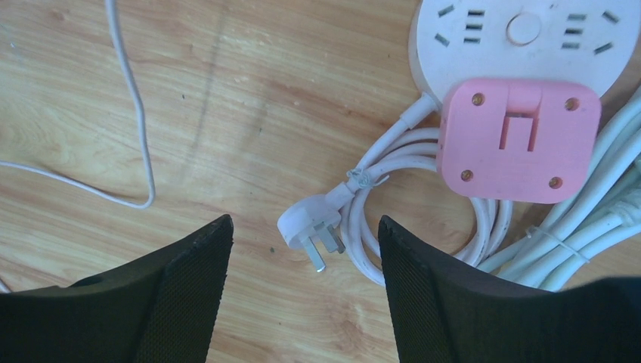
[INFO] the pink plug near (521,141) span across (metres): 0.066
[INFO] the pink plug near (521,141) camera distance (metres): 0.150
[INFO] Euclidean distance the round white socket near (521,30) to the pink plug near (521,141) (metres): 0.055
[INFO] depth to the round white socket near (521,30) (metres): 0.156
